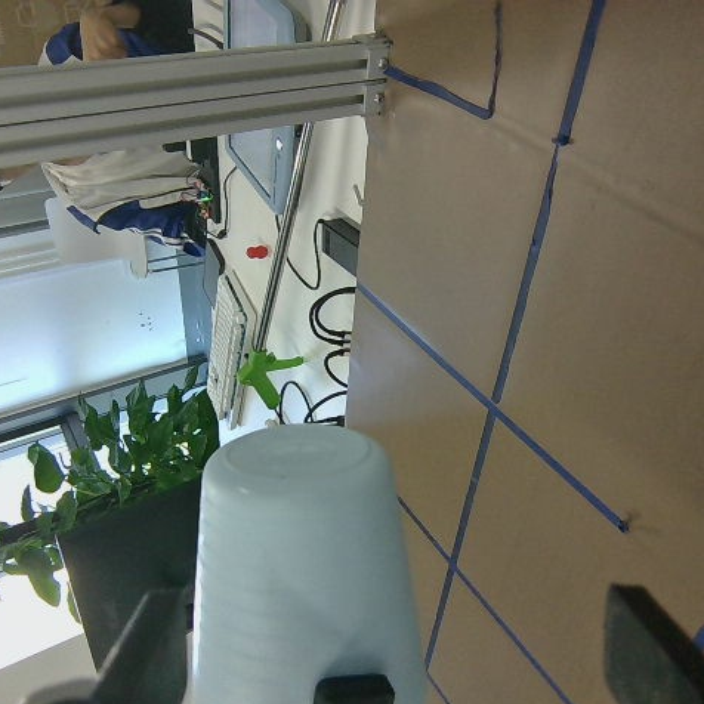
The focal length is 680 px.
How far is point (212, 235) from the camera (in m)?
1.389
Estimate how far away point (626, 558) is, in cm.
54.3
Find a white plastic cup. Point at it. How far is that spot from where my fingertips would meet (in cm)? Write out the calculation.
Where the fingertips would meet: pixel (391, 608), depth ~ 16.0 cm
White plastic cup: pixel (302, 570), depth ~ 19.5 cm
Ahead = object depth - fingertip depth = 19.5 - 16.0 = 3.5 cm
Right of the fingertips ~ -2.3 cm
Down from the fingertips ~ 0.2 cm
Distance = sqrt(ahead**2 + right**2 + down**2) = sqrt(3.5**2 + (-2.3)**2 + 0.2**2) = 4.2 cm
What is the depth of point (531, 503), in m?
0.628
